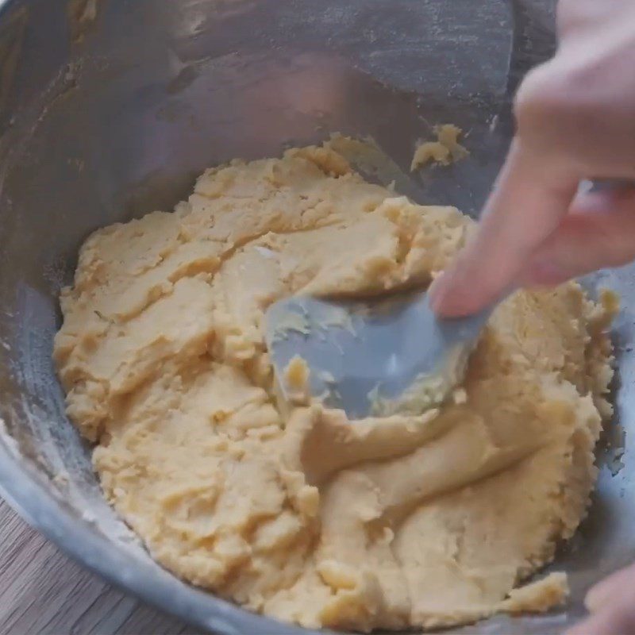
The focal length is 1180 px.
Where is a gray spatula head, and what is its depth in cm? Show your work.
Position in the image: (372, 351)
Endpoints: (267, 341), (466, 360)
Size in pixels = √((466 - 267)² + (360 - 341)²) = 200 px
True size ≈ 8.0 cm
Depth = focal length × true size / size in pixels = 1180 × 8.0 / 200 = 47.2 cm
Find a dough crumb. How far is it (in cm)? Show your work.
Position in the image: (538, 595)
Endpoints: (502, 608), (567, 584)
Size in pixels = √((567 - 502)² + (608 - 584)²) = 69 px
True size ≈ 2.5 cm
Depth = focal length × true size / size in pixels = 1180 × 2.5 / 69 = 42.8 cm
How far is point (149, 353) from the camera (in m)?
0.474
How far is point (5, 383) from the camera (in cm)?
44.7
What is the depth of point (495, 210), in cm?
38.3
